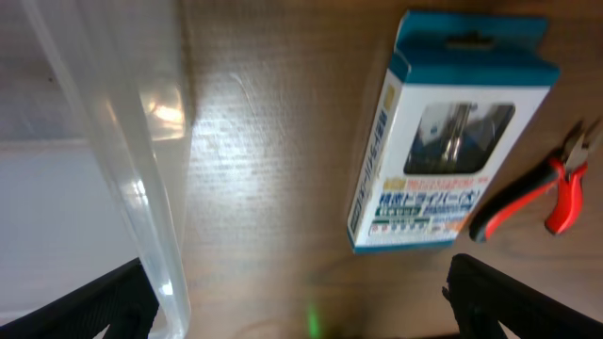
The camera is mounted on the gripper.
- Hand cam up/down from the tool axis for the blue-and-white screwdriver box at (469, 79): up
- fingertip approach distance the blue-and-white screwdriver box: 69 mm
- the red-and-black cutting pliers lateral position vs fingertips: right: 173 mm
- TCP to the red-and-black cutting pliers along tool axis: 110 mm
